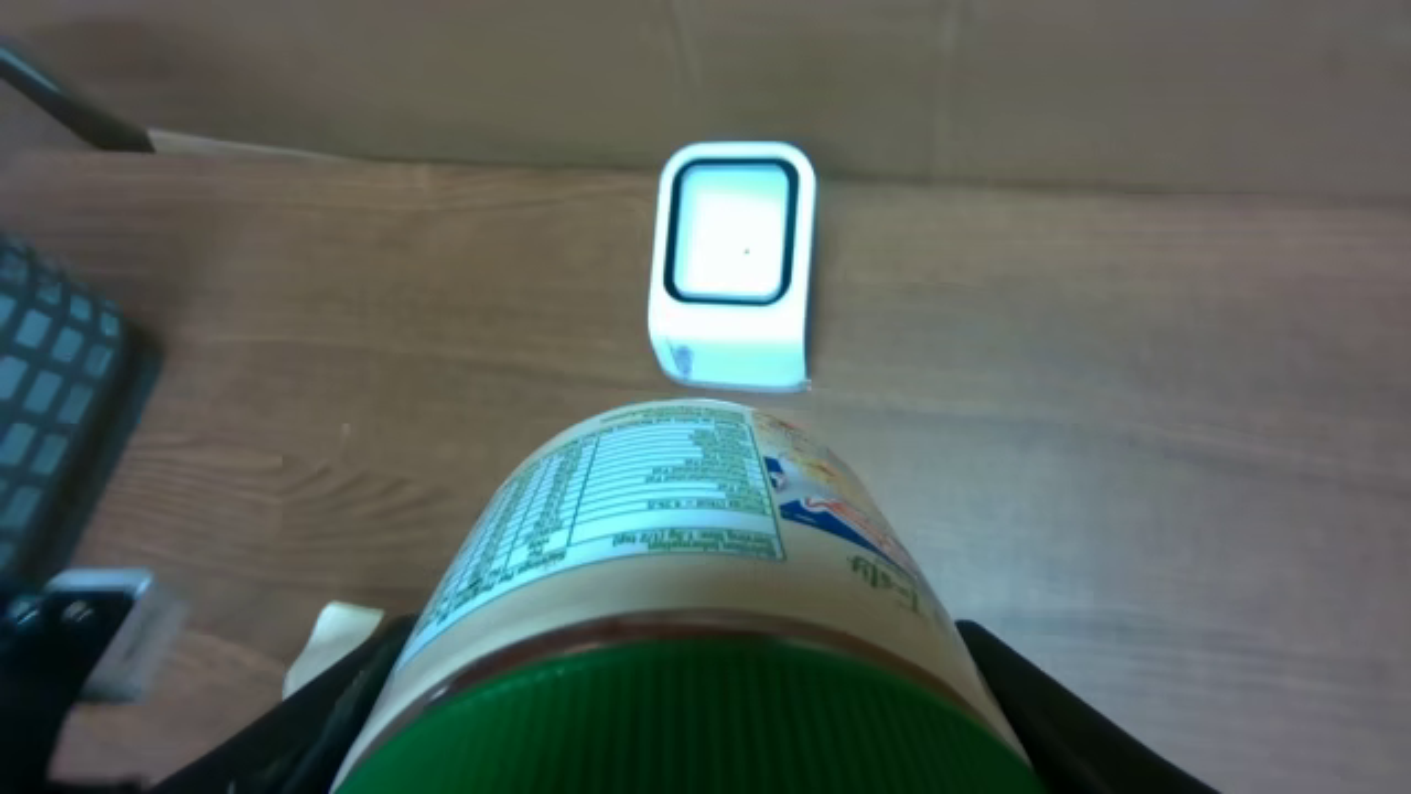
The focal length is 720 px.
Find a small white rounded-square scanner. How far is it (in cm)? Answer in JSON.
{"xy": [733, 252], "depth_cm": 38.7}
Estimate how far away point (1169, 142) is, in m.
0.389
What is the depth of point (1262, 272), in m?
0.395
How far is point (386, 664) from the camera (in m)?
0.077
